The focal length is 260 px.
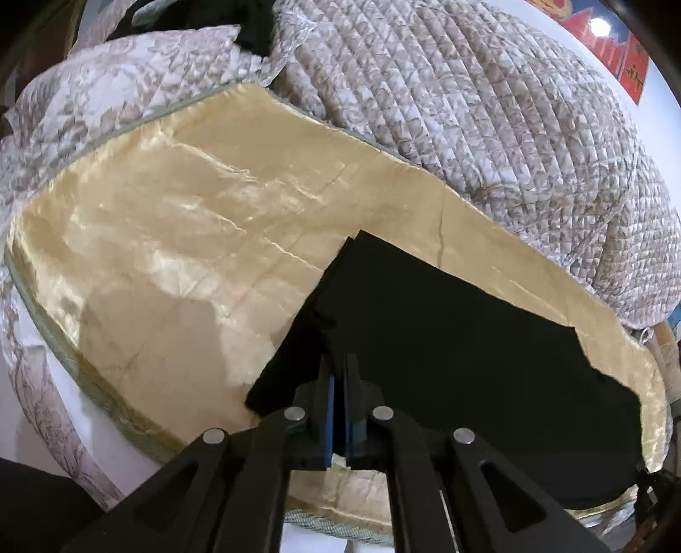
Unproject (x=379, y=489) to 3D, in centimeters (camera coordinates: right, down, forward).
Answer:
(2.2, 10.1, 10.4)

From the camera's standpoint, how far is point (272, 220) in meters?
0.210

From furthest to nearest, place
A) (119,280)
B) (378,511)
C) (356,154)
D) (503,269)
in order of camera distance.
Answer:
(356,154) → (503,269) → (119,280) → (378,511)

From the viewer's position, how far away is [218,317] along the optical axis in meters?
0.137

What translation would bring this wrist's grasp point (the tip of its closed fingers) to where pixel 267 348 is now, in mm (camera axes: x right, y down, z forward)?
(-38, -4, 7)

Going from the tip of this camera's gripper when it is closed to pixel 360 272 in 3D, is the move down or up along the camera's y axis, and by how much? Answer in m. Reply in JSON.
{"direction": "up", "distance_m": 0.049}

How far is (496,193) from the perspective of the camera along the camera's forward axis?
0.407m

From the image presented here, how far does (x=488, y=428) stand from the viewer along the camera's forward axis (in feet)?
0.462

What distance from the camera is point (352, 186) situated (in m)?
0.300

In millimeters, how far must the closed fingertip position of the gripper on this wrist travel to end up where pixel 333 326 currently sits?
31

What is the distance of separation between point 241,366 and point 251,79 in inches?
19.99

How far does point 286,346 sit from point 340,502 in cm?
8.9

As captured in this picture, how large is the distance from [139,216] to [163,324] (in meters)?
0.105

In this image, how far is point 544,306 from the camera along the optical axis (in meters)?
0.275

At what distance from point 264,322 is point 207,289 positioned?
0.041 meters

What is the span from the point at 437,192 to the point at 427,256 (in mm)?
183

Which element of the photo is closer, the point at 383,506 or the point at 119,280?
the point at 383,506

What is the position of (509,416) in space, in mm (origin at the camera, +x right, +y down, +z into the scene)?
(132, 94, 150)

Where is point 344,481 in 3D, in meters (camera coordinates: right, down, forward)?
(0.004, 0.093, 0.104)

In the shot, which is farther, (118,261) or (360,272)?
(360,272)

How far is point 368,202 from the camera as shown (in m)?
0.286

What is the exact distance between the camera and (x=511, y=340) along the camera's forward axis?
0.197 m

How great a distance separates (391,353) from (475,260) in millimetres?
189

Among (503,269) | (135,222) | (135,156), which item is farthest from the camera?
(503,269)

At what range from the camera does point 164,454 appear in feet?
0.279

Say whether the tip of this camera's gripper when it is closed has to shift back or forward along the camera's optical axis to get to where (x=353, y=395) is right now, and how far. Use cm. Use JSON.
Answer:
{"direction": "back", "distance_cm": 4.8}
